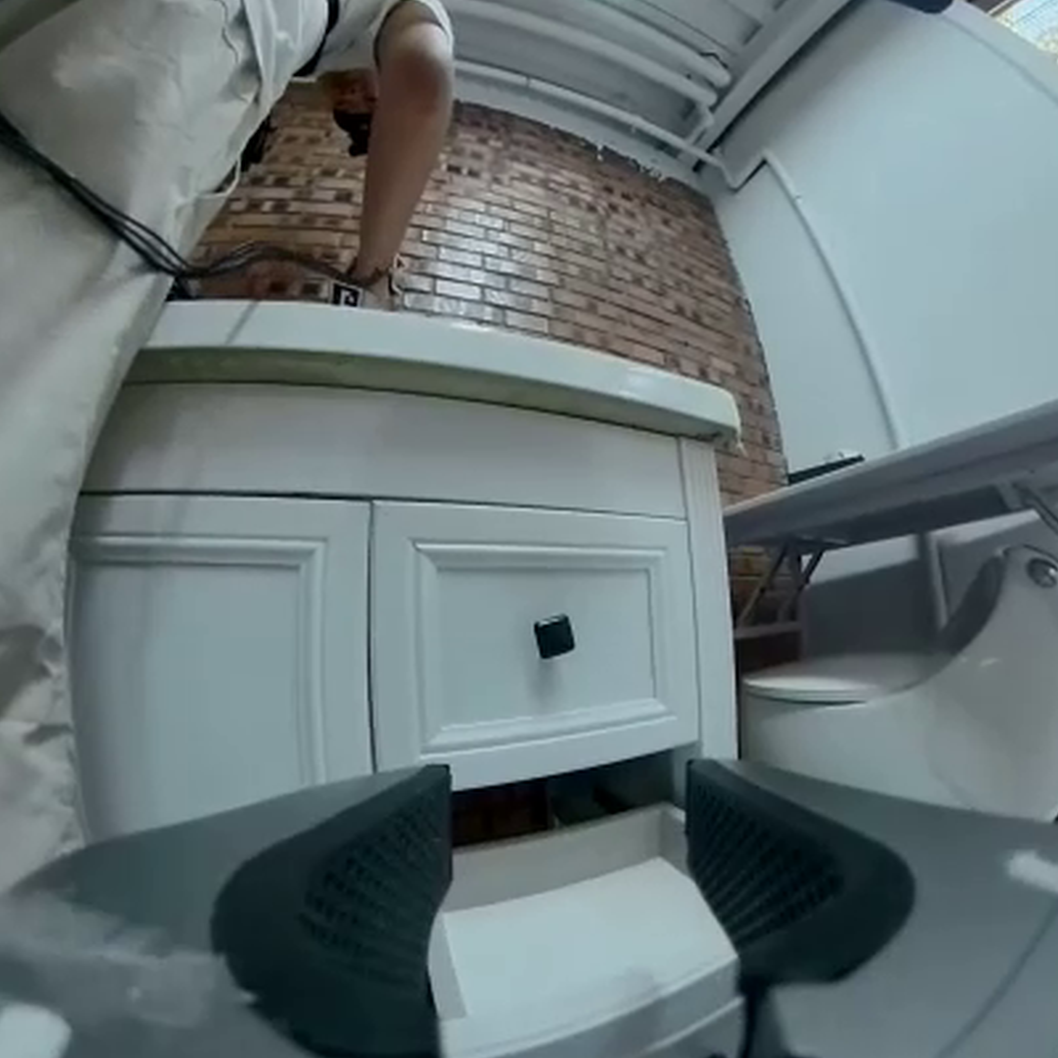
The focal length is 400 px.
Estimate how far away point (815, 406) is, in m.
1.148
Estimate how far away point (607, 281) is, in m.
1.072
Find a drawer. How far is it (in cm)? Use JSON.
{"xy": [469, 696], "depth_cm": 29.2}
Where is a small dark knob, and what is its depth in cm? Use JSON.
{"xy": [556, 638], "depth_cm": 30.8}
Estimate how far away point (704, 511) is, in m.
0.405
